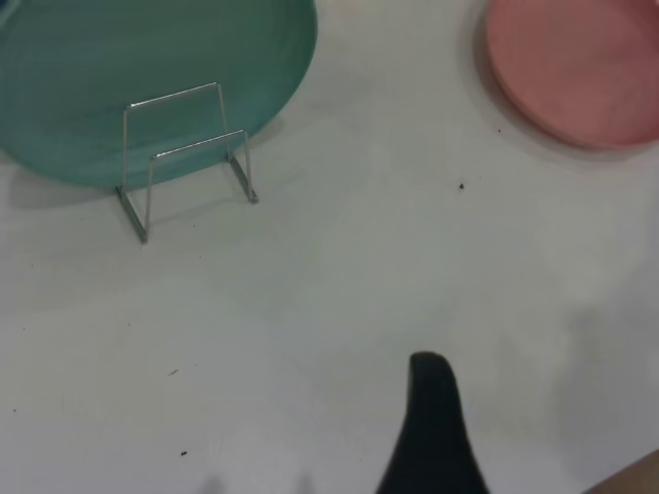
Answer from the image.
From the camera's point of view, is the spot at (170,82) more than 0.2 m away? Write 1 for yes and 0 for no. 1
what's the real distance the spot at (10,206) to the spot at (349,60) 0.286 m
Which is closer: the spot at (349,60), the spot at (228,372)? the spot at (228,372)
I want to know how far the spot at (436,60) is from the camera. 0.553 m
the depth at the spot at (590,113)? 0.552 m
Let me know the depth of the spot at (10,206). 0.433 m
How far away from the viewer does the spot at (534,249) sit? 0.504 m
